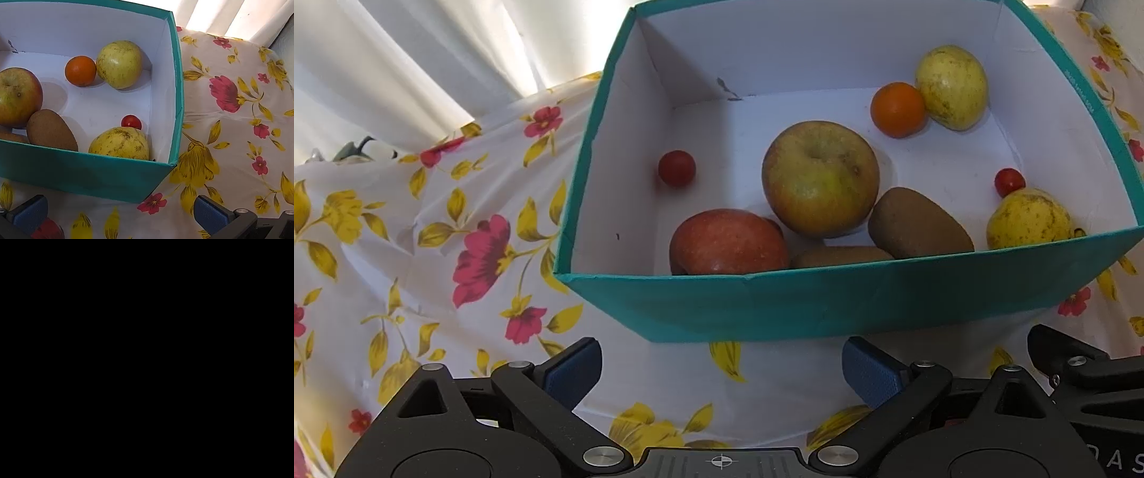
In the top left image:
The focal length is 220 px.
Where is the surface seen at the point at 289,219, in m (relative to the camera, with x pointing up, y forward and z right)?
(-0.039, 0.074, 0.062)

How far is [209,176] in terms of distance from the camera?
26.7 cm

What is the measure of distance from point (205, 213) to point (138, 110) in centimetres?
19.9

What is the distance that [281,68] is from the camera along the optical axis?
0.459 m

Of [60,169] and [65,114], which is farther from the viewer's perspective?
[65,114]

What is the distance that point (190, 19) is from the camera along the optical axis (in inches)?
16.52

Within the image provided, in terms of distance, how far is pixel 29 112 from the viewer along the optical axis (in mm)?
219

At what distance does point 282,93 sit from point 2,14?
51.9cm

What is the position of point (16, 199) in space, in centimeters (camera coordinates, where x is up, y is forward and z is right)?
(-8.3, 19.7, -13.8)

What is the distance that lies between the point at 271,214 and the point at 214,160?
118 millimetres

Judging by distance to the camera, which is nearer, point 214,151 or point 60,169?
point 60,169

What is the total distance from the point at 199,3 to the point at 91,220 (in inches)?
15.89

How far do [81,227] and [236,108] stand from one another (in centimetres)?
28.6

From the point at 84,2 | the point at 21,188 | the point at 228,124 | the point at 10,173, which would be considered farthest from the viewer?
the point at 228,124

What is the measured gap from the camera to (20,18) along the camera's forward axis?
25.6cm

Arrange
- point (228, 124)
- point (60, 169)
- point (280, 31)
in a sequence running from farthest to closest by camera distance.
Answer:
1. point (280, 31)
2. point (228, 124)
3. point (60, 169)

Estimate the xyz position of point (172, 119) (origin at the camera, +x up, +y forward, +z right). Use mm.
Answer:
(0, 186, 21)

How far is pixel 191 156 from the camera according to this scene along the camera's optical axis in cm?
27.2

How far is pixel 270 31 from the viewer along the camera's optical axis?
0.437 meters

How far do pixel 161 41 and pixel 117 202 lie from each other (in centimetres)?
20.7

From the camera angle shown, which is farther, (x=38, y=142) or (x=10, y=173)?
(x=38, y=142)

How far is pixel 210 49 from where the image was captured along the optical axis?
0.418 m

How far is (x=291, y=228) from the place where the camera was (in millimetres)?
71
